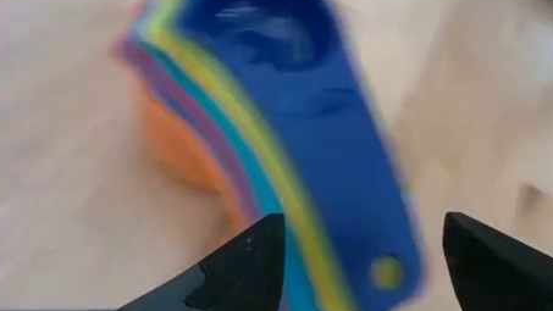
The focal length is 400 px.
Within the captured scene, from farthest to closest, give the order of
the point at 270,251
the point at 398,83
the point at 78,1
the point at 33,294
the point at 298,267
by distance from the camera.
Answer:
the point at 398,83 → the point at 78,1 → the point at 33,294 → the point at 298,267 → the point at 270,251

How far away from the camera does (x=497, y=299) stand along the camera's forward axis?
71mm

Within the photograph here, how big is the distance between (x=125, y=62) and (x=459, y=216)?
0.542ft

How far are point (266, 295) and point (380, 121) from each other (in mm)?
156

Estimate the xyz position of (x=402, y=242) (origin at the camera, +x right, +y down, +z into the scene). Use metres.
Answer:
(0.039, 0.026, 0.117)

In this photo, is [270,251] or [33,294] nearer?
[270,251]

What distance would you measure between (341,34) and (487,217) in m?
0.143

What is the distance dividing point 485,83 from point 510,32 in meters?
0.081

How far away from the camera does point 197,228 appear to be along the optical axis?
0.167 meters

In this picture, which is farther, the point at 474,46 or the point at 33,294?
the point at 474,46

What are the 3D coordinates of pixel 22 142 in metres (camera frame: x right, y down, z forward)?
(-0.098, -0.005, 0.167)

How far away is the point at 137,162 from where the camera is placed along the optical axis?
0.572 ft

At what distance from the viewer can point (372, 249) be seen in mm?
114

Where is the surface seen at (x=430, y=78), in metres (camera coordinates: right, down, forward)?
(0.102, -0.051, 0.254)

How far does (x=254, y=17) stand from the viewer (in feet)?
0.465

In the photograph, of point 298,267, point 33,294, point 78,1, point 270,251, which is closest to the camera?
point 270,251

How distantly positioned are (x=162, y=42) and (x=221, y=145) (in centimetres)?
3.6

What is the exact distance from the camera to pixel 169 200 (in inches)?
6.70

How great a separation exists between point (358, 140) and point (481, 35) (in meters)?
0.235

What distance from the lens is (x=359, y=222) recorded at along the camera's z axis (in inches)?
4.55

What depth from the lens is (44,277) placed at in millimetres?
146

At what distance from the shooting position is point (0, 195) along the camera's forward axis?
0.156 metres
